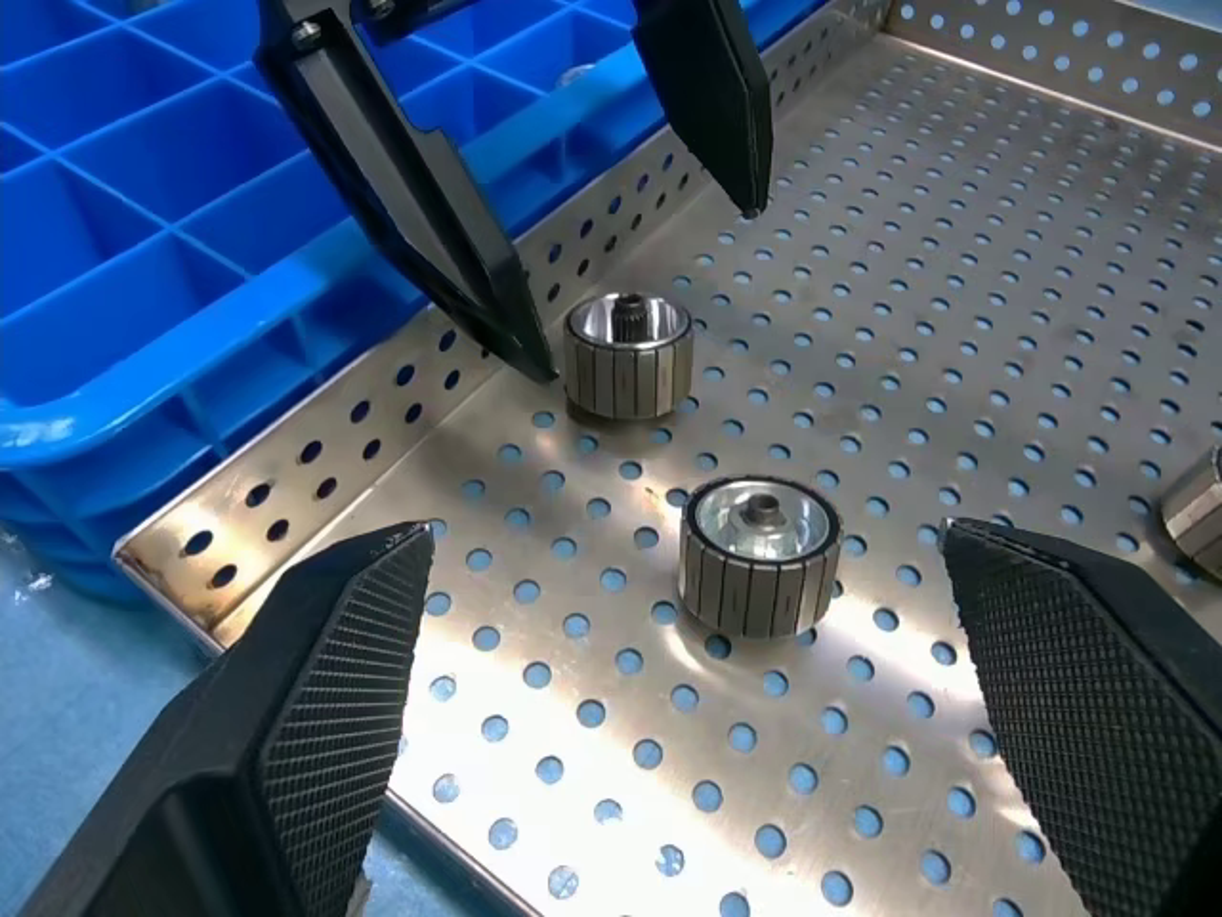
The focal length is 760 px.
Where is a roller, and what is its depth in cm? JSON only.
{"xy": [629, 352], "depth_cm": 21.2}
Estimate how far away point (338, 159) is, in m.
0.142
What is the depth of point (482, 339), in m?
0.167
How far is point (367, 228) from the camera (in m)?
0.152
